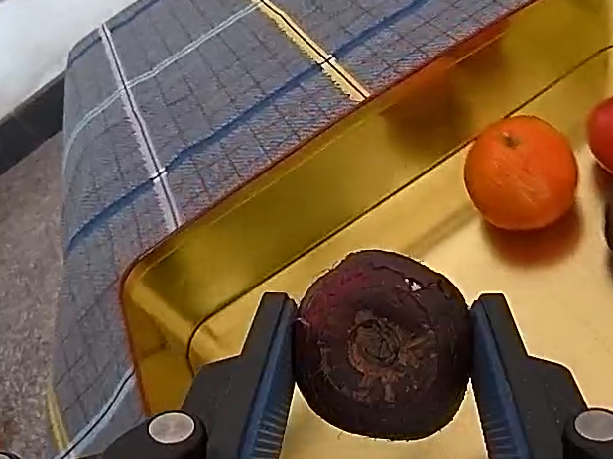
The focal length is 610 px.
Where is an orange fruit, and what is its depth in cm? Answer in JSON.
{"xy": [520, 172], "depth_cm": 19.7}
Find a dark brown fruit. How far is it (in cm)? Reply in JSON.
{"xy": [382, 338], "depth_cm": 10.4}
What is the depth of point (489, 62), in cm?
23.0
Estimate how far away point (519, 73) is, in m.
0.241
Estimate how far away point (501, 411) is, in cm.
8.3
